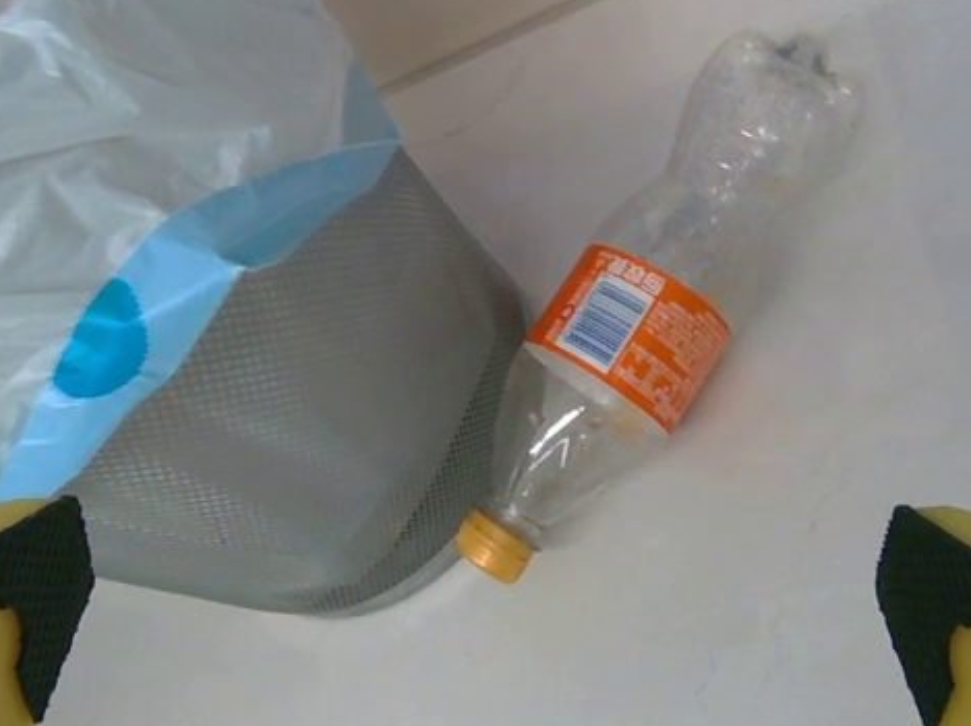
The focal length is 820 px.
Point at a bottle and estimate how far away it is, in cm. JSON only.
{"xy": [607, 375], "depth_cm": 30.4}
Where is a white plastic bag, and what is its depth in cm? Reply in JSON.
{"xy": [166, 71], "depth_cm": 19.2}
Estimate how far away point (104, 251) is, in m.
0.185
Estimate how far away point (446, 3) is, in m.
0.570
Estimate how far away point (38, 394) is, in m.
0.189
